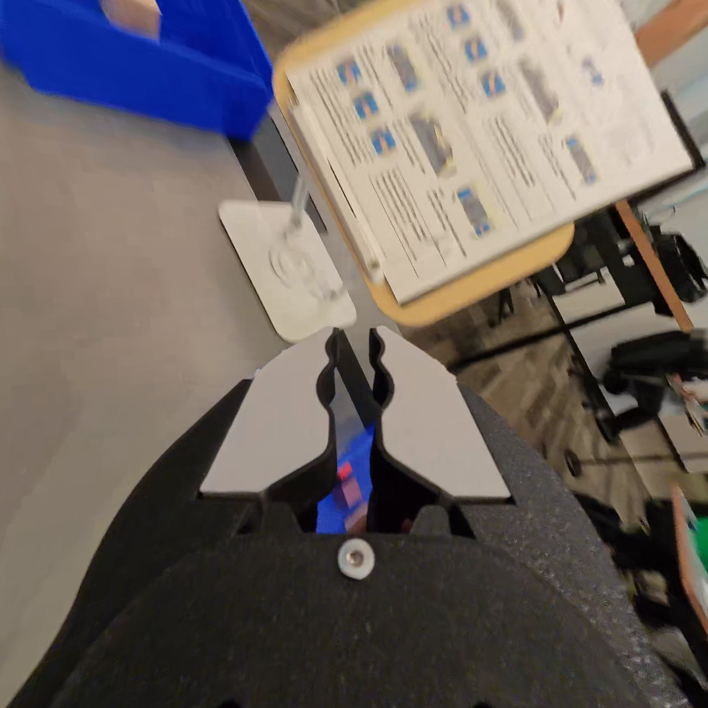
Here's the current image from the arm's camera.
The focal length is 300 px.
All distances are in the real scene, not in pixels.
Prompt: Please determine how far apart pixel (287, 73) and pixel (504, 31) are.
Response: Approximately 9.7 inches.

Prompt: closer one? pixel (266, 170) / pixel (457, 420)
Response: Pixel (457, 420).

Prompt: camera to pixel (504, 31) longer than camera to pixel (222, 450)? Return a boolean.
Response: True

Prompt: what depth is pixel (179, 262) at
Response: Approximately 14.5 inches.

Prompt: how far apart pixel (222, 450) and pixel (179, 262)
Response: Approximately 14.7 inches.

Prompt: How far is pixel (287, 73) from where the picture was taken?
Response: Approximately 13.0 inches.

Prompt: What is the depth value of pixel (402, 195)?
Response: Approximately 12.9 inches.

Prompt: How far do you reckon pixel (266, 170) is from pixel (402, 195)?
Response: Approximately 12.2 inches.

